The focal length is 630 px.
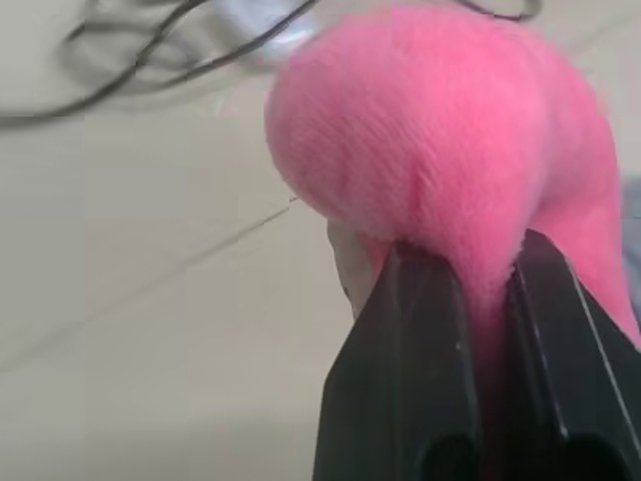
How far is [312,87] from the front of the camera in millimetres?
81

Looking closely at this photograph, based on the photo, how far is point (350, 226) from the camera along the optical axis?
83 millimetres

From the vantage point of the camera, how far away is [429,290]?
6.7 centimetres

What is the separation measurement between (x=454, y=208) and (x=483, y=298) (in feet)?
0.036

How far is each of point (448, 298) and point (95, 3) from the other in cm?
26.0

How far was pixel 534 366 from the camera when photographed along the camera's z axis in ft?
0.205

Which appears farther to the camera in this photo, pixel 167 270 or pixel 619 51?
pixel 619 51

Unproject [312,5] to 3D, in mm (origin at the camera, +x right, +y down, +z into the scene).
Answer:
(-4, -124, 327)

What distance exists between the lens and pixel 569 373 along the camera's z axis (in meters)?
0.061

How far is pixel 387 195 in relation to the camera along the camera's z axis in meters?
0.075

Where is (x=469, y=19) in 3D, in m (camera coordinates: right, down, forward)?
(0.021, -0.031, 0.084)

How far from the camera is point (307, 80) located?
0.083 meters

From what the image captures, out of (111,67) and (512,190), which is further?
(111,67)

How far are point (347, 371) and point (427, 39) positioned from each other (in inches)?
1.66

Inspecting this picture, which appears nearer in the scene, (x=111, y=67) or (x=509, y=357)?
(x=509, y=357)

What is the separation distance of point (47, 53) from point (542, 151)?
23.4 centimetres

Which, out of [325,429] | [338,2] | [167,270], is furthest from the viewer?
[338,2]

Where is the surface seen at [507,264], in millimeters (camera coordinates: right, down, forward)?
(22, 3, 72)

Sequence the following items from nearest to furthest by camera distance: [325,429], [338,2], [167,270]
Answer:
[325,429] < [167,270] < [338,2]

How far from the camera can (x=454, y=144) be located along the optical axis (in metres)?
0.070

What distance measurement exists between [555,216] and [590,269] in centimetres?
1.4

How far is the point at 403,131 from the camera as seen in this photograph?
0.072 metres

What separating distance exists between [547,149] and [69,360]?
173 millimetres
